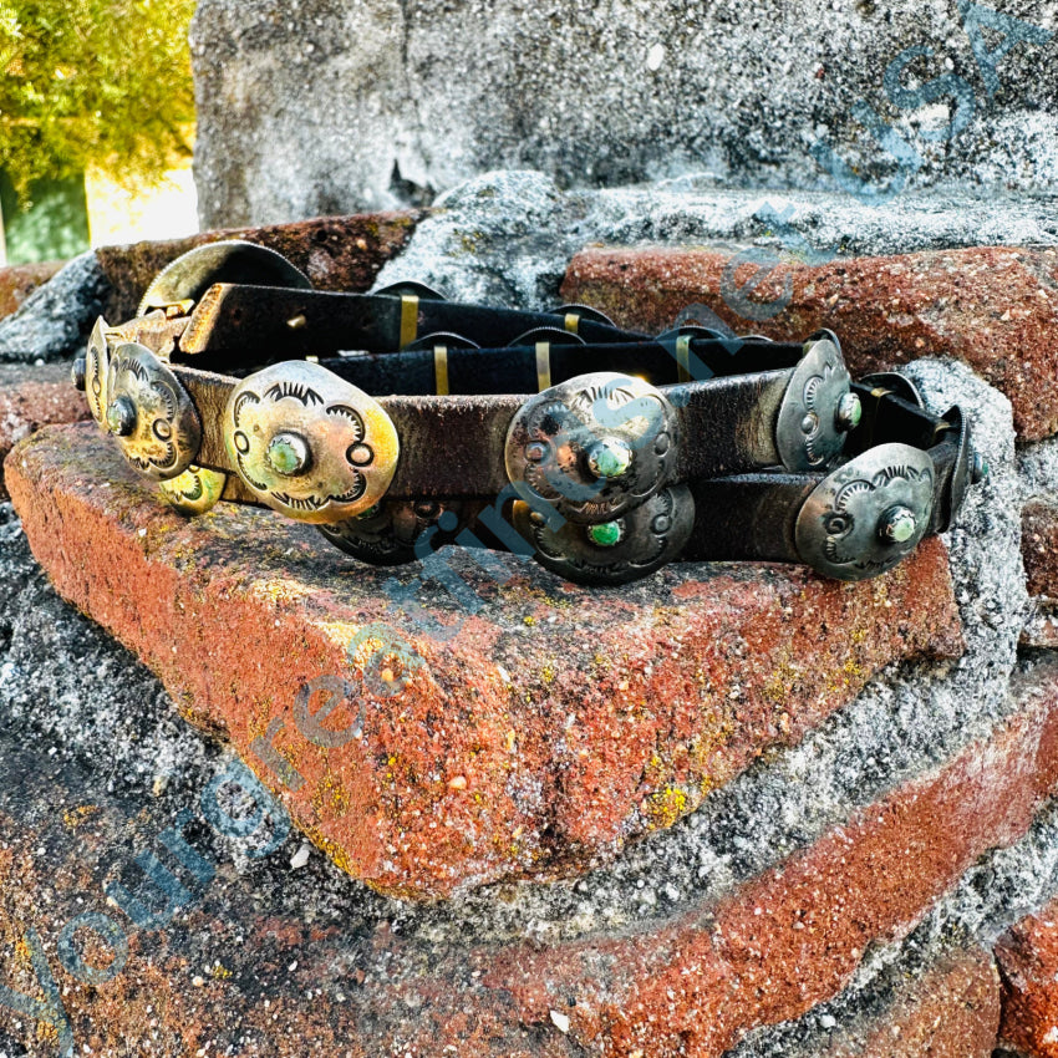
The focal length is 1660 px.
(1) I'd like to know which is nearer the camera: the red brick at column 298, row 243 or the point at column 354, row 451.
Solution: the point at column 354, row 451
(2) Which one is farther, camera-wise: the concho belt at column 517, row 430 or the point at column 544, row 234?
Solution: the point at column 544, row 234
(3) Along the viewing direction, how far away is the point at column 936, row 321 (centimetres)? Round it.
Solution: 47 centimeters
